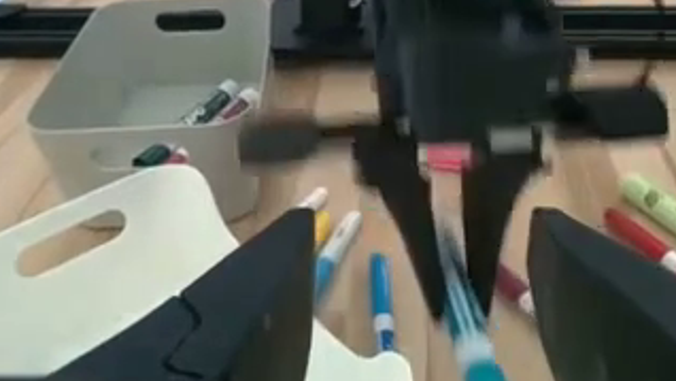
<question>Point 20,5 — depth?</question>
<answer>720 mm</answer>
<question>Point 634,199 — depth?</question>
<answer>441 mm</answer>
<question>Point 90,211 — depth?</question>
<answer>369 mm</answer>
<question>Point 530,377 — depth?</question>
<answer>355 mm</answer>
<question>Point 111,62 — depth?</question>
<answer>564 mm</answer>
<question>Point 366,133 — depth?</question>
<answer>286 mm</answer>
